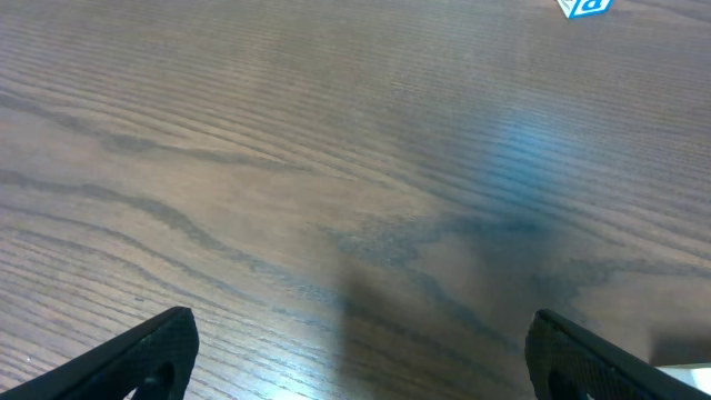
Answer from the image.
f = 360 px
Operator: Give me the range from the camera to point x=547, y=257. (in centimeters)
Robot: Approximately 20 cm.
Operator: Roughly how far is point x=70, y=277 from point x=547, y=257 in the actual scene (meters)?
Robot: Approximately 0.28 m.
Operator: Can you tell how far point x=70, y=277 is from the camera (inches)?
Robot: Approximately 9 in.
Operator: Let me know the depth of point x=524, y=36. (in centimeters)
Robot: Approximately 26 cm.
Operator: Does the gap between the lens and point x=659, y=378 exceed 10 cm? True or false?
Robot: False.
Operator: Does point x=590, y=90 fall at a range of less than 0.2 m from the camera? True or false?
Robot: False.
